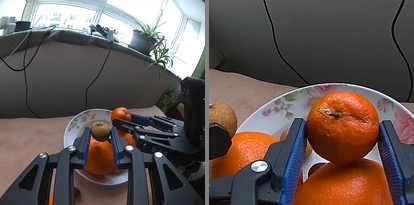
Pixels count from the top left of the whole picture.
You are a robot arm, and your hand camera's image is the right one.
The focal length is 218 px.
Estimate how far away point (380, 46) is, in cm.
34.5
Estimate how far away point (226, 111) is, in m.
0.110
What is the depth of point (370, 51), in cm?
35.9
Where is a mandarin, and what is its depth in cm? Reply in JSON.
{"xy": [343, 127], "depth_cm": 10.4}
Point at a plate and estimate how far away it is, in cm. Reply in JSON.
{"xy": [413, 126], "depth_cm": 15.8}
